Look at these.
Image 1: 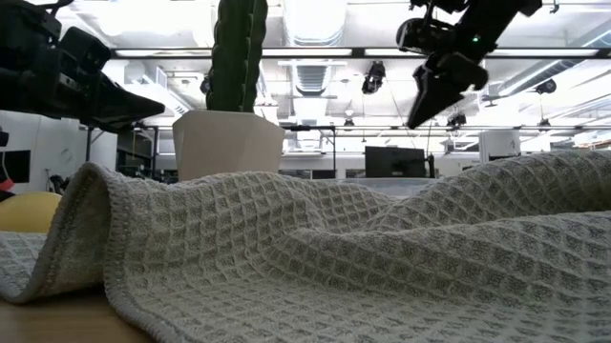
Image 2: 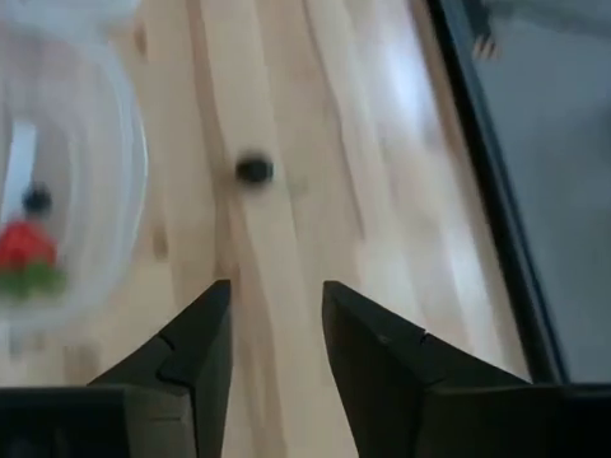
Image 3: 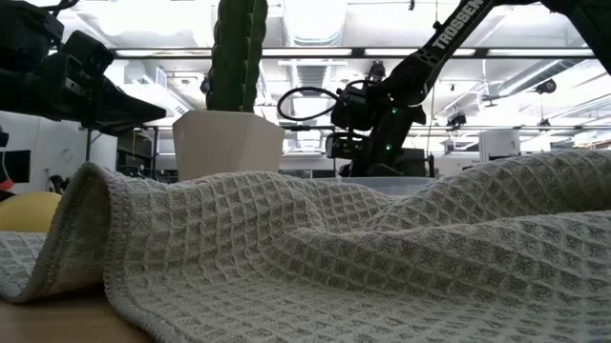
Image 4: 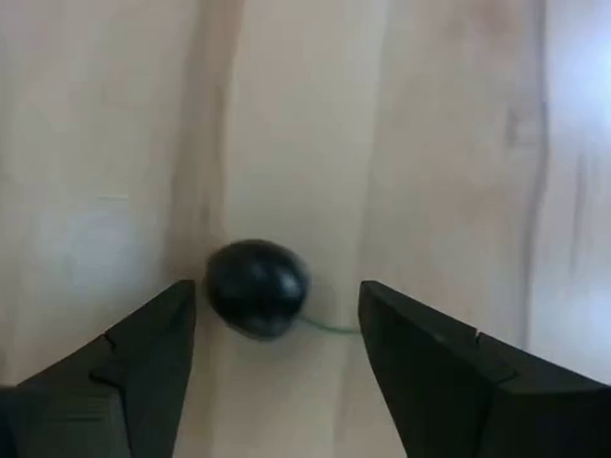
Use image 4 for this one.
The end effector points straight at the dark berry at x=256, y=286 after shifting 8 mm left and 7 mm up.
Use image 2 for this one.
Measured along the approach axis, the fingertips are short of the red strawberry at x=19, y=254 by 90 mm.
